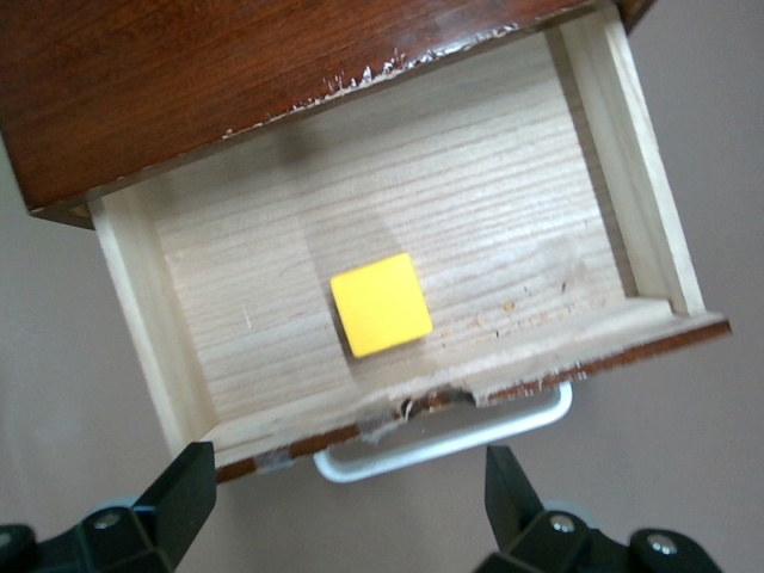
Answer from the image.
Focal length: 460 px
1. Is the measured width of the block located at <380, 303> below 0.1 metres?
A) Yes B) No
A
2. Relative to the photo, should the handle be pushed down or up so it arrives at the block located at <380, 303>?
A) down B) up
B
